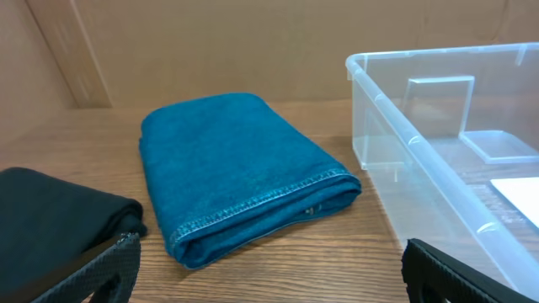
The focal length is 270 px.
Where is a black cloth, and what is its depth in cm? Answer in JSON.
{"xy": [61, 217], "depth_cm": 28.1}
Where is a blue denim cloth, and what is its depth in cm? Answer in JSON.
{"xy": [244, 180], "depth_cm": 29.2}
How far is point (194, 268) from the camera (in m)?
0.268
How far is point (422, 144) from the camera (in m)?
0.185
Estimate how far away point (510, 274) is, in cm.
10.7
